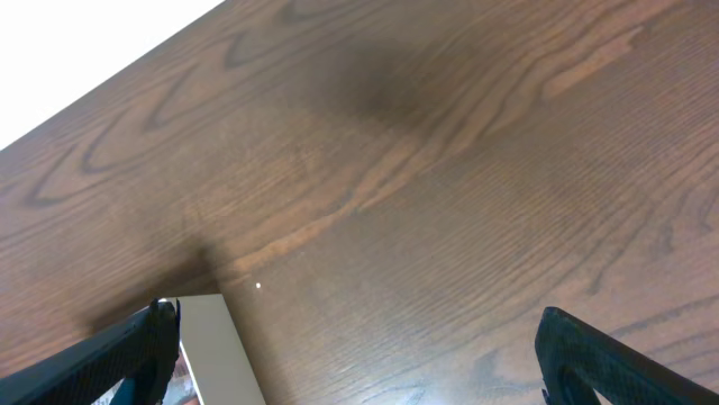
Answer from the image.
Query: How far does the camera sit from the spot at (55, 53)?
Options: 908mm | 458mm | 231mm
Result: 458mm
Query: What's the camera depth reading for the spot at (561, 120)?
Options: 365mm | 684mm
Result: 365mm
Query: What depth does the camera see the spot at (330, 82) at?
Options: 862mm | 430mm | 1729mm
Result: 430mm
Query: In the actual world, the spot at (235, 260) is how far from the spot at (634, 62)?
Options: 465mm | 216mm
Result: 465mm
Query: Looking at this photo, what's the depth of the spot at (235, 260)?
Options: 926mm | 411mm | 616mm
Result: 411mm
